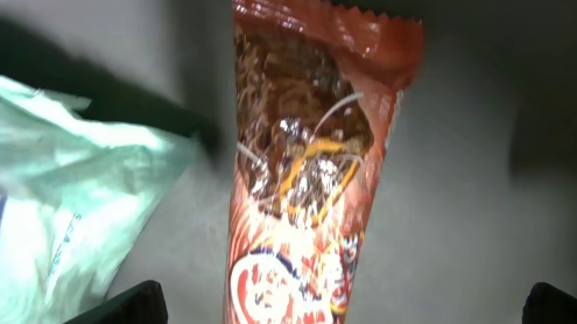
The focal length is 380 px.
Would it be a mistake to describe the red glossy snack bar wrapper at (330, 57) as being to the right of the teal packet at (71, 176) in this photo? no
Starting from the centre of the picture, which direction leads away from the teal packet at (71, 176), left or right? right
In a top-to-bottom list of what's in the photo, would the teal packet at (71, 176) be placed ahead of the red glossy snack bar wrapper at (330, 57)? no
